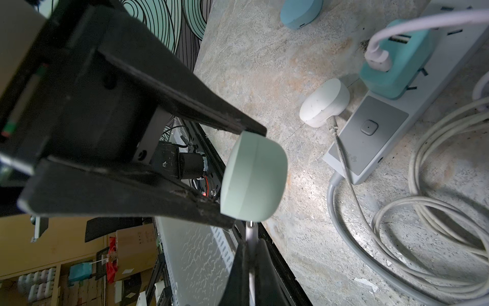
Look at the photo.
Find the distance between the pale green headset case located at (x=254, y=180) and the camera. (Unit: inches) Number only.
3
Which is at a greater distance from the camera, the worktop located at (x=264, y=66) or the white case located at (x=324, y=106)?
worktop
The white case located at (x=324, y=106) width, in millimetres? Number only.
37
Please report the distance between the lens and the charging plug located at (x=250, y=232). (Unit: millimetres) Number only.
86
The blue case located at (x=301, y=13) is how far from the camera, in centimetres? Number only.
24
